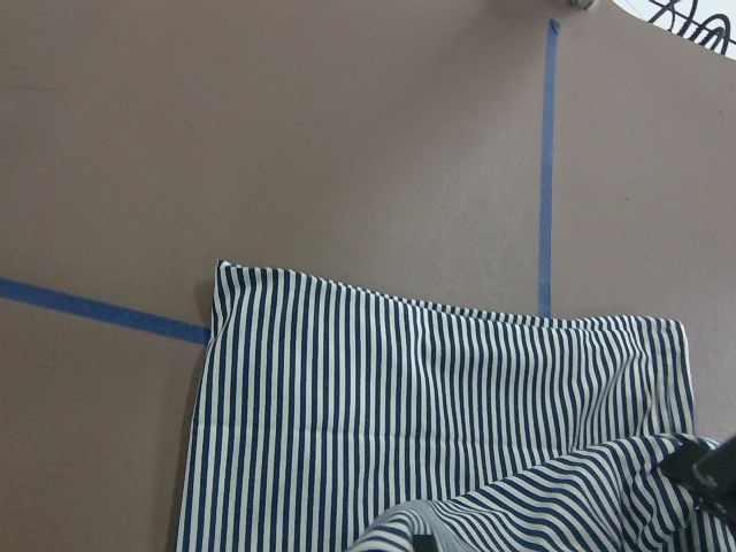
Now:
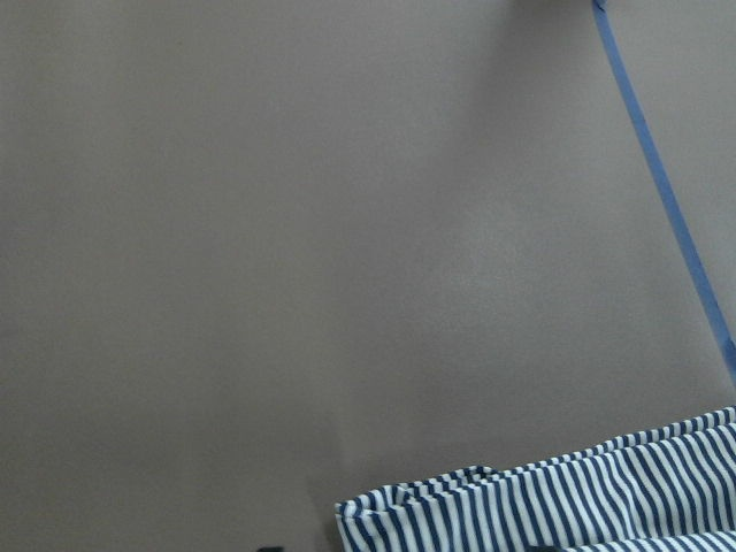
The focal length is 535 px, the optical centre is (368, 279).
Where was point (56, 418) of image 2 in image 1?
[41, 141]
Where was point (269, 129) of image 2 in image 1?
[266, 20]
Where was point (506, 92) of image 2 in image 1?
[455, 63]
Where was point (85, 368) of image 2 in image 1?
[72, 119]
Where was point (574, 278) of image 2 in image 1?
[446, 201]
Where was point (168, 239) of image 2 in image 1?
[162, 63]
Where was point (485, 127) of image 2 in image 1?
[428, 80]
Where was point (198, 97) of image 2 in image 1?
out of view
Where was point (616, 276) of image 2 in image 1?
[478, 212]
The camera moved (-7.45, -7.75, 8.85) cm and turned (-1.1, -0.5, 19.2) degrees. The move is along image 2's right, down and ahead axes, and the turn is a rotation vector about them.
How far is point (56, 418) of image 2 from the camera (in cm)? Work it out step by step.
Match in image 1: (41, 141)
Lens distortion: small
Corrected for the turn = (41, 141) rotated by (1.1, 0.5, -19.2) degrees = (18, 245)
Disparity in y = 245 - 418 = -173 px
Pixels from centre = 245 - 279 = -34 px
Depth = (focal length * move down - pixels from centre * move ahead) / disparity = (535 * (-7.75) - (-34) * 8.85) / (-173) = (-4146.25 - (-300.9)) / (-173) = -3845.35 / (-173) = 22.2 cm
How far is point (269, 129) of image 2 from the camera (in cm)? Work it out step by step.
Match in image 1: (266, 20)
Lens distortion: small
Corrected for the turn = (266, 20) rotated by (1.1, 0.5, -19.2) degrees = (188, 56)
Disparity in x = 188 - 269 = -81 px
Pixels from centre = 188 - 368 = -180 px
Depth = (focal length * move right - pixels from centre * move ahead) / disparity = (535 * (-7.45) - (-180) * 8.85) / (-81) = (-3985.75 - (-1593)) / (-81) = -2392.75 / (-81) = 29.5 cm
